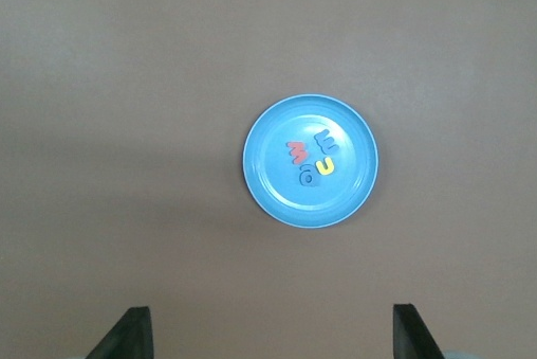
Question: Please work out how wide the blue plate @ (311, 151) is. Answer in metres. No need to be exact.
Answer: About 0.20 m.

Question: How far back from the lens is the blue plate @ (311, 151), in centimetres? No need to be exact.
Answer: The camera is 62 cm from the blue plate @ (311, 151).

